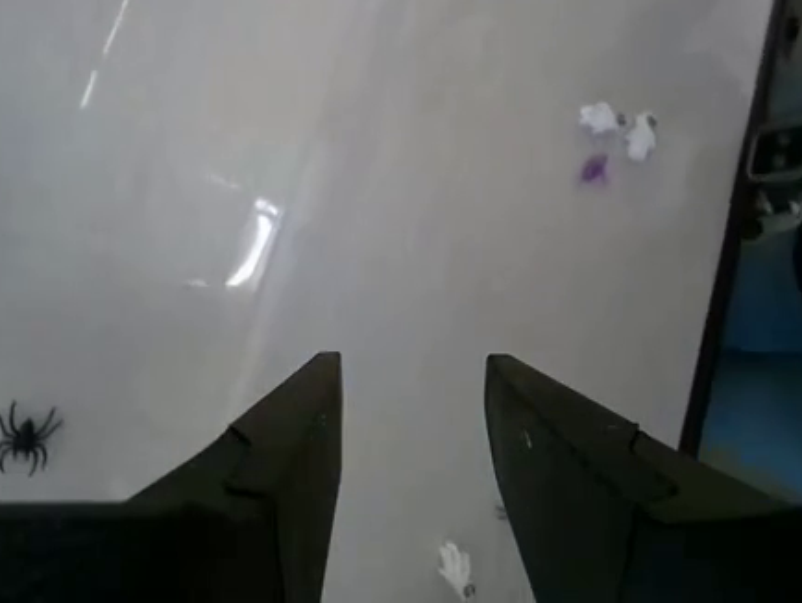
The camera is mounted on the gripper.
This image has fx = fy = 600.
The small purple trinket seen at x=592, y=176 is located 0.342 meters from the end effector's fingertips.
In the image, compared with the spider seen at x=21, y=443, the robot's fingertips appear higher.
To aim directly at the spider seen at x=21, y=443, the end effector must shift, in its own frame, down.
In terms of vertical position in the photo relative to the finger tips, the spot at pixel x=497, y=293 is further up.
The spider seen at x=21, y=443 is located 0.247 meters from the end effector's fingertips.
